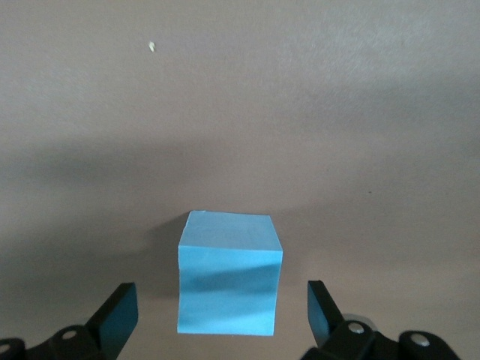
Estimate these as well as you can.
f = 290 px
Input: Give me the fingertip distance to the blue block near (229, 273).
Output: Looks like 9 millimeters.
